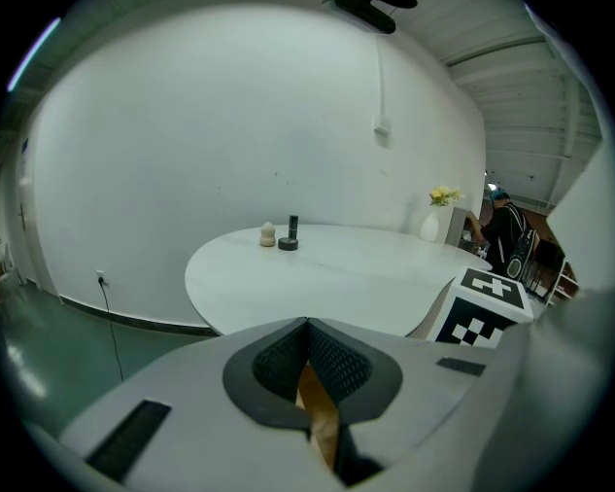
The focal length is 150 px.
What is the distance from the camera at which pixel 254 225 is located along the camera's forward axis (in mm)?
647

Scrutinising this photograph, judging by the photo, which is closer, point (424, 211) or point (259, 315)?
point (259, 315)

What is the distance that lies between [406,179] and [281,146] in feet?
2.495

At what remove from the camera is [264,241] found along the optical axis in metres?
0.346

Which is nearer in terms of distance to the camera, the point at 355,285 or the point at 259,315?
the point at 259,315

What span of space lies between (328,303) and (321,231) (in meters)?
0.413

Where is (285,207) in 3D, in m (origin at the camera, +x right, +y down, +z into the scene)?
(-0.103, -0.178, 0.658)

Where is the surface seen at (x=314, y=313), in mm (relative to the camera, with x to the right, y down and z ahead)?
(8, 82, 167)

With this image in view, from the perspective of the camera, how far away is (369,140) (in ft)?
2.100

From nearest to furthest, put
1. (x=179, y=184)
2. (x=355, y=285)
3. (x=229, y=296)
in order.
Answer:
(x=229, y=296) → (x=355, y=285) → (x=179, y=184)

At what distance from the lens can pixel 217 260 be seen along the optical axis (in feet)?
0.863

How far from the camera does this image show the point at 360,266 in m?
0.305

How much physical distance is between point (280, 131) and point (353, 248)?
1.904 ft

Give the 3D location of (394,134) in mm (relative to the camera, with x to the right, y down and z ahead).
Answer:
(508, -649, 656)

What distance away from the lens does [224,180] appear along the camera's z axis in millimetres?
554

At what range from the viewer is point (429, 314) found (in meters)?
0.175

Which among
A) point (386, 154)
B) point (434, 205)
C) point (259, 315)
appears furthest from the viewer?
point (386, 154)

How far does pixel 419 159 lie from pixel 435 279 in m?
0.915

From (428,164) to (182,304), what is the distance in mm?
1846

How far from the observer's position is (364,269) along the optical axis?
29.3 cm

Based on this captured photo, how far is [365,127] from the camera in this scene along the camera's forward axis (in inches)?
24.11

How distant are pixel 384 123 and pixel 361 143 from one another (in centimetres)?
18.2

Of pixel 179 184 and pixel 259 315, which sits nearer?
pixel 259 315
